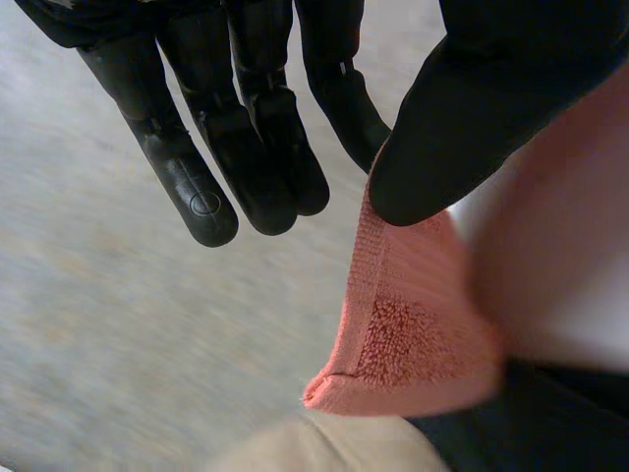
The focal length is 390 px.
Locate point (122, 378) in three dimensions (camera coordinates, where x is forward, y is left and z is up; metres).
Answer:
(0.542, 0.273, -0.196)

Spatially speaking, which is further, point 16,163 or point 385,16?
point 385,16

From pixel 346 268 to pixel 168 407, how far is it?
0.329m

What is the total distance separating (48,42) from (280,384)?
23.76 inches

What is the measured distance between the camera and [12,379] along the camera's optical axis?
518mm

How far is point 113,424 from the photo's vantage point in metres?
0.536

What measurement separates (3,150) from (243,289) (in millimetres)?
385

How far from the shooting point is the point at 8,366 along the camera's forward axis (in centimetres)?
51.8

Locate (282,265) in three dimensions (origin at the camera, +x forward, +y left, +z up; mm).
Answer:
(590, 50, -39)

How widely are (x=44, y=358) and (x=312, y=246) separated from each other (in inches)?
15.94

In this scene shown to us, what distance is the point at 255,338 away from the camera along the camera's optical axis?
1.890 feet

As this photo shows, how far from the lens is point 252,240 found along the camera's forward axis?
584 millimetres

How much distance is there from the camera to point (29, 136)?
0.539 metres

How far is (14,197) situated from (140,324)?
9.75 inches

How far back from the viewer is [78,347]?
534mm

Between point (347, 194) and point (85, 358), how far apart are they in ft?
1.472

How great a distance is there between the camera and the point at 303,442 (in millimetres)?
256

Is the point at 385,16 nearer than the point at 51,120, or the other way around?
the point at 51,120

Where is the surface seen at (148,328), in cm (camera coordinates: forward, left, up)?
(55.1, 23.9, -12.9)

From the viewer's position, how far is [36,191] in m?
0.537
